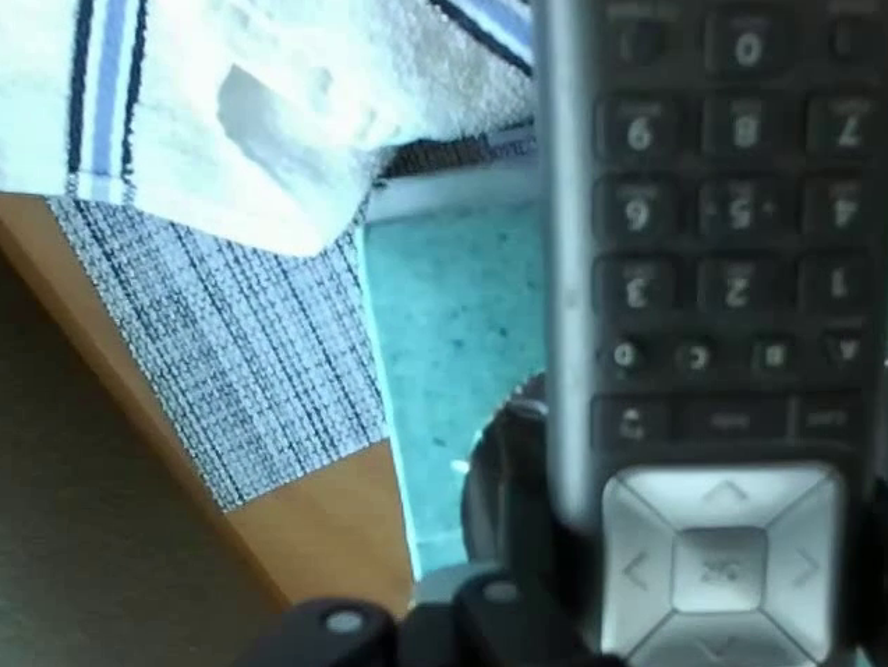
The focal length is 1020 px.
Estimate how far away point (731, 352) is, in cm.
13.1
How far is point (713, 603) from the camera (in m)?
0.145
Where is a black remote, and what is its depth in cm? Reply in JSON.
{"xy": [731, 9], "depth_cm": 11.7}
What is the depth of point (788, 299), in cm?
12.9
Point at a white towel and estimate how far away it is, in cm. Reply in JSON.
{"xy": [285, 34], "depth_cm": 24.6}
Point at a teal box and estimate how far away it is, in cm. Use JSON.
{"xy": [452, 232], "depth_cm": 16.4}
